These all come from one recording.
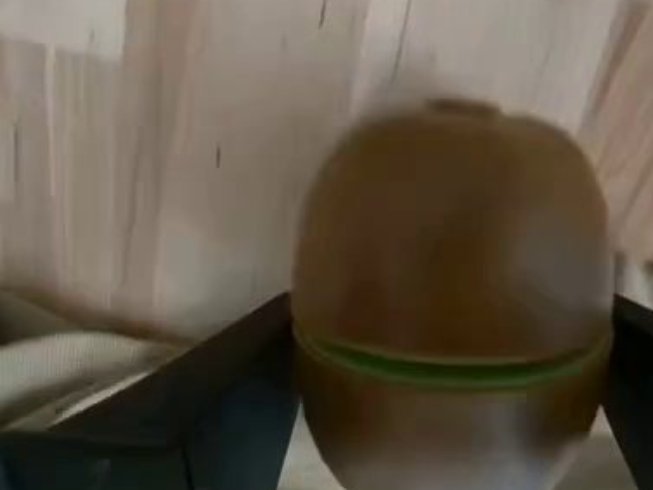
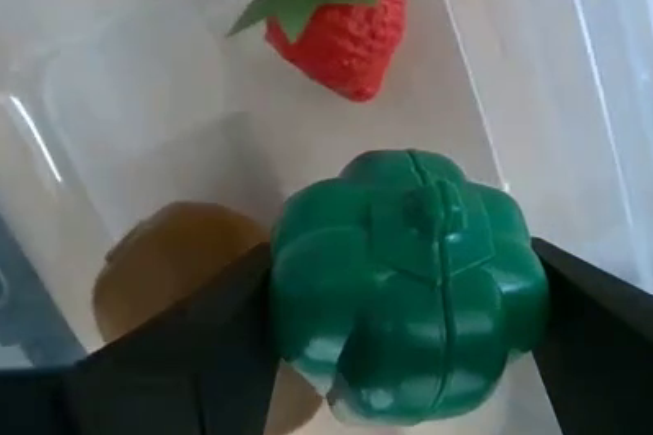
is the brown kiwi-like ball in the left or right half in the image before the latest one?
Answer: right
